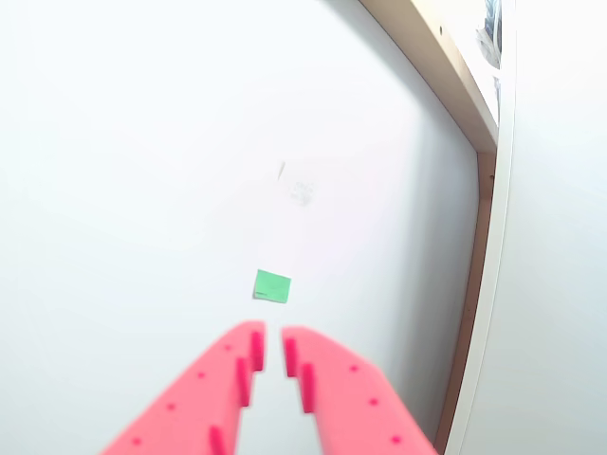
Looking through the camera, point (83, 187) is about 9.3 inches away.
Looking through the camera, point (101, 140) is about 9.6 inches away.
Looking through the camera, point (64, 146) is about 9.0 inches away.
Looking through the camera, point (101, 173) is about 9.6 inches away.
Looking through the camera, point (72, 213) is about 9.2 inches away.
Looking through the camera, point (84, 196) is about 9.4 inches away.
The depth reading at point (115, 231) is 9.9 inches.
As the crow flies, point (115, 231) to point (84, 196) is 0.8 inches.
